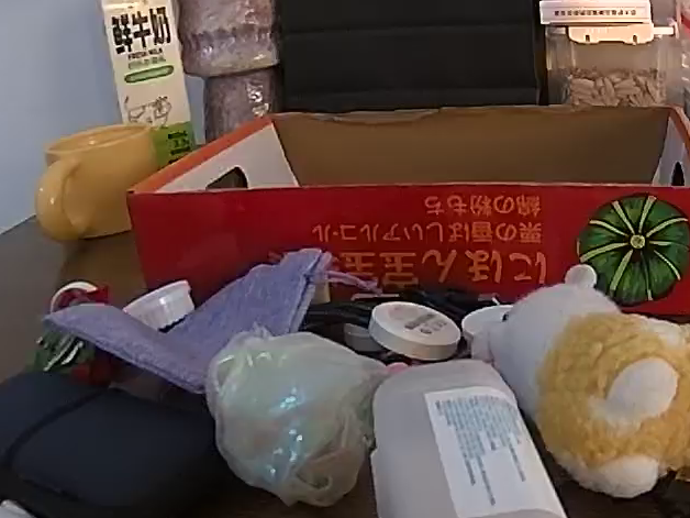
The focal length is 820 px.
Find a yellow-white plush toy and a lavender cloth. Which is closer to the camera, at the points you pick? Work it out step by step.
Yellow-white plush toy: at (629, 399), depth ≈ 26.0 cm
Lavender cloth: at (269, 299), depth ≈ 40.0 cm
Depths: 26.0 < 40.0
Closer: yellow-white plush toy
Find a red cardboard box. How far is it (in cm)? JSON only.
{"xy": [489, 200], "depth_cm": 41.1}
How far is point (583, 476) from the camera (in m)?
0.282
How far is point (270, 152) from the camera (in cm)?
64.5
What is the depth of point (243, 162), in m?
0.600
